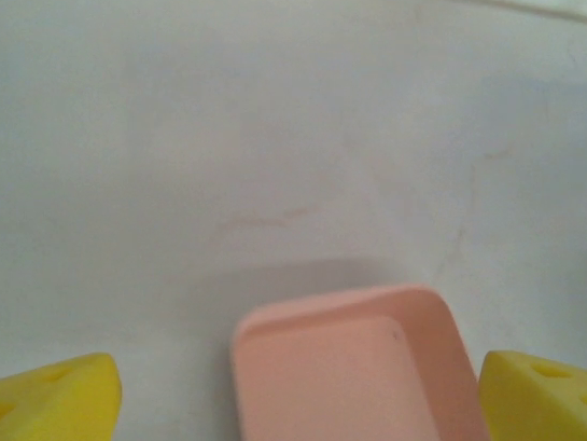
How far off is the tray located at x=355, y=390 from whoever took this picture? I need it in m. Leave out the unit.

0.254

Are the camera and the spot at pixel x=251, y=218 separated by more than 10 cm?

yes

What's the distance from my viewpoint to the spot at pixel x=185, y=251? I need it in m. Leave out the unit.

0.264

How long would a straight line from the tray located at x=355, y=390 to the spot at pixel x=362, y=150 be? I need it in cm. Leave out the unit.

18.5

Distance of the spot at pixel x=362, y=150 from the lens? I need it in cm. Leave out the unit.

34.7

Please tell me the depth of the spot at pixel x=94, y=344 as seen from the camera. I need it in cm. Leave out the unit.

22.5

